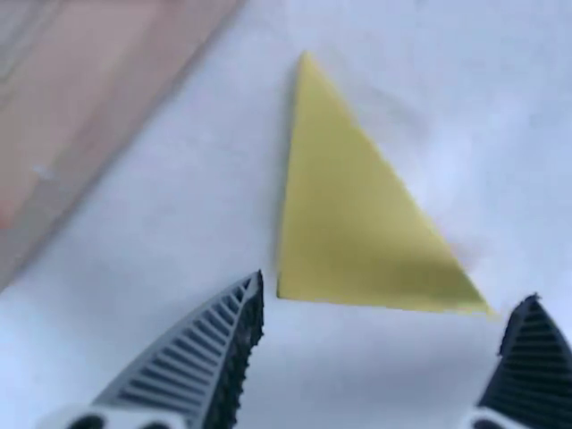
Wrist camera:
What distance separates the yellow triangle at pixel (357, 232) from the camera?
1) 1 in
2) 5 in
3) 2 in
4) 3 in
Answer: 2)
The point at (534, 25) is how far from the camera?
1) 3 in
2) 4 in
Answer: 2)
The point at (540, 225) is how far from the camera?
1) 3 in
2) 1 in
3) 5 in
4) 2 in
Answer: 3)
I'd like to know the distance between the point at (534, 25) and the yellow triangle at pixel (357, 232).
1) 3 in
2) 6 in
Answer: 1)
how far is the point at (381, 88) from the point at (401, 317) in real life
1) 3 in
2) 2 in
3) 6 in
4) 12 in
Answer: 1)
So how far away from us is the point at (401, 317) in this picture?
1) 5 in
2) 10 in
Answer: 1)
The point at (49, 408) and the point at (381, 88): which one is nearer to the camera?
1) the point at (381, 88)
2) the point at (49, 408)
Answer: 1)
